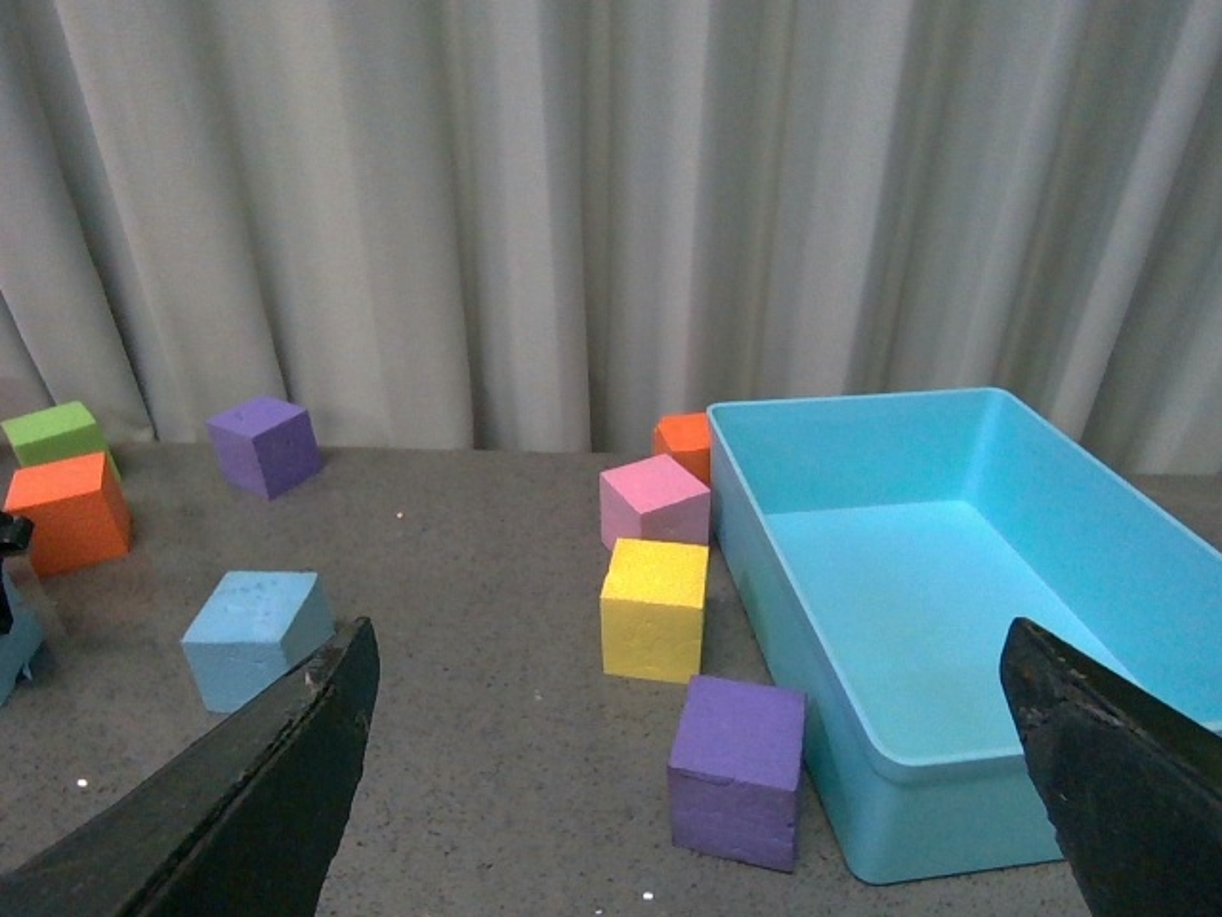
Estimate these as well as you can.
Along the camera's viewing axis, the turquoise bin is 60.5 centimetres out.
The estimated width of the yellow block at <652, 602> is 5.8 centimetres.
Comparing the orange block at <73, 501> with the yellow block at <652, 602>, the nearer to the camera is the yellow block.
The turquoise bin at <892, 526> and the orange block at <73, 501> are 61.5 centimetres apart.
